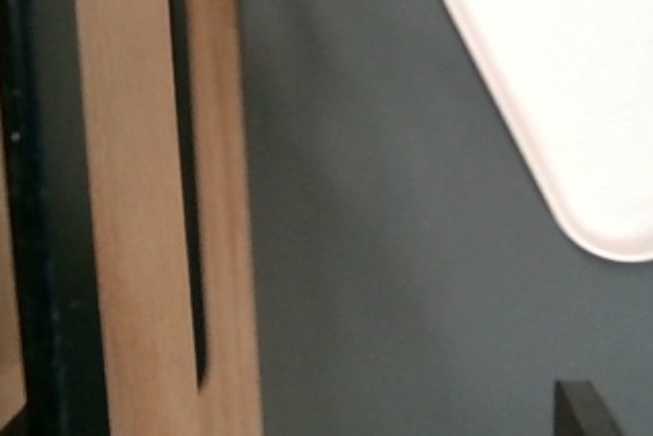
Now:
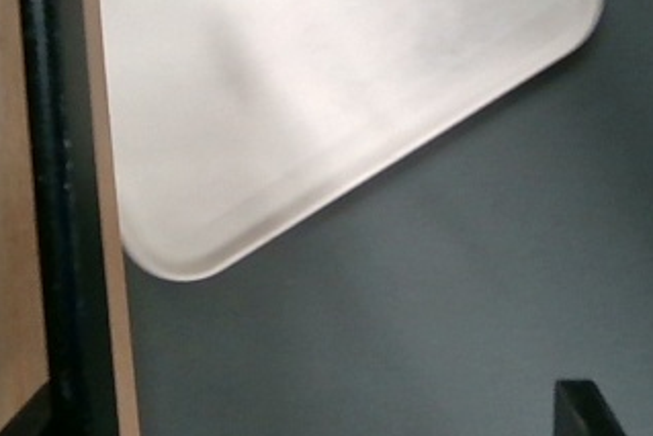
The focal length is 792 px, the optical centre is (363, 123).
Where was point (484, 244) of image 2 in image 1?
out of view
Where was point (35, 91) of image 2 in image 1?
moved
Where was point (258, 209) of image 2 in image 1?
out of view
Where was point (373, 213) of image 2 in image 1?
out of view
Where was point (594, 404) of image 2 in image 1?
on the gripper
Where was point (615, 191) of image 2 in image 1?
out of view
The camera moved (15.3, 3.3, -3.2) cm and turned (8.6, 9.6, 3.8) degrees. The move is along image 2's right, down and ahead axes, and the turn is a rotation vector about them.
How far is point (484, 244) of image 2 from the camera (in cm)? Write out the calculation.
In image 1: out of view, so can't triangulate
Depth ≈ 39.7 cm
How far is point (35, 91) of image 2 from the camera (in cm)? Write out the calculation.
In image 1: it moved, so can't triangulate
Depth ≈ 12.9 cm
